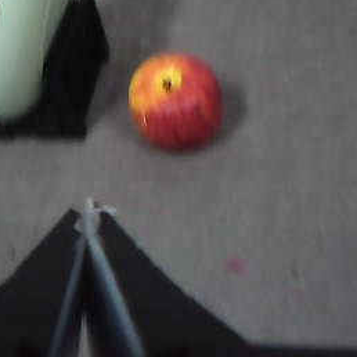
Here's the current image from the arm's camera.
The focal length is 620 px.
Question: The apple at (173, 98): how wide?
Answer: Approx. 0.068m

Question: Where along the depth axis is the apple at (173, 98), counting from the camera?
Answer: Approx. 0.451m

